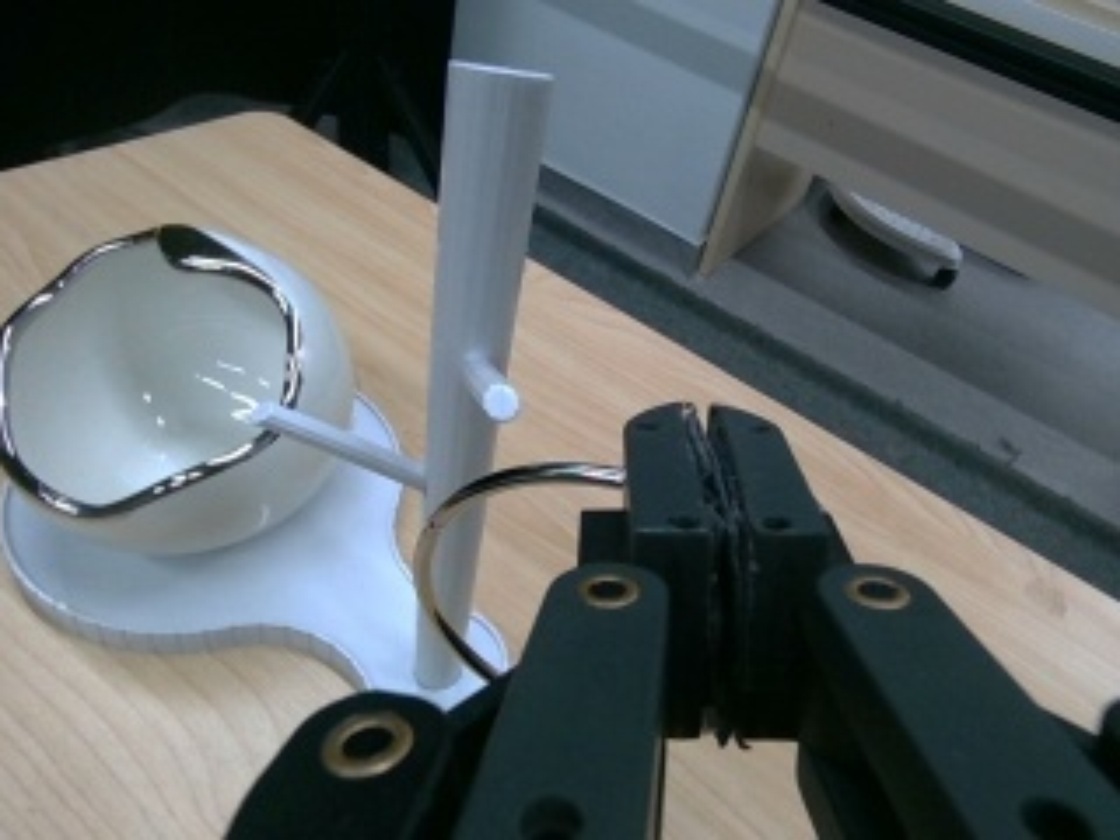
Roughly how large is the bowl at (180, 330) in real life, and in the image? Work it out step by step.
Real span ≈ 13.5 cm
Edge pixels: (95, 248), (241, 539)
Span in pixels = √((241 - 95)² + (539 - 248)²) = 326 px
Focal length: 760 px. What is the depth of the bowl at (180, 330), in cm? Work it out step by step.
Distance = focal length · real span / span in pixels = 760 · 13.5 / 326 = 31.5 cm
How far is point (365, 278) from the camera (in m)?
0.509
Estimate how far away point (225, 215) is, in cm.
52.5
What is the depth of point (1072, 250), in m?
1.296
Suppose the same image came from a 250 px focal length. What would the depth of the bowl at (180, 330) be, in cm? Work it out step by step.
Distance = focal length · real span / span in pixels = 250 · 13.5 / 326 = 10.4 cm
